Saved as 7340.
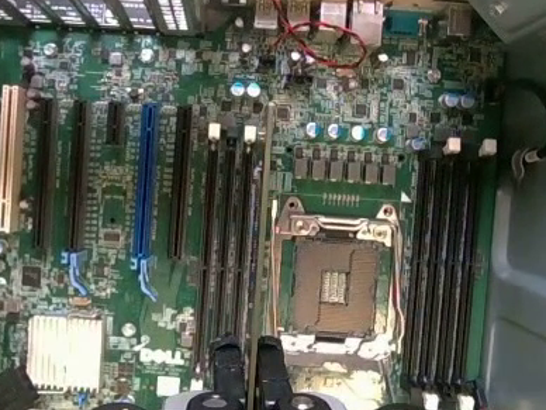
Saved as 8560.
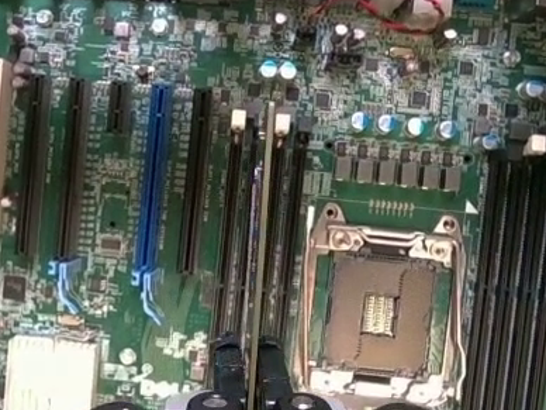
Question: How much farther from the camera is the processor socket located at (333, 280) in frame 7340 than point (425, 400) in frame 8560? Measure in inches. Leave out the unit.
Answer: 2.3

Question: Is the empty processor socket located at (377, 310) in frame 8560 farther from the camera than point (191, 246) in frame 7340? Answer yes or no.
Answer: no

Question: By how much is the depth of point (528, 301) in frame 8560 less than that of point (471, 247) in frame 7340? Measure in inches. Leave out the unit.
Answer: 2.5

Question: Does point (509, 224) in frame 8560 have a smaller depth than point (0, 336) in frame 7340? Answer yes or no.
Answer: yes

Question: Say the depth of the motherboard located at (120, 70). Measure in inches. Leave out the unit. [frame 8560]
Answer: 10.6

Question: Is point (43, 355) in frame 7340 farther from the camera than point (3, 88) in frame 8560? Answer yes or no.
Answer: yes

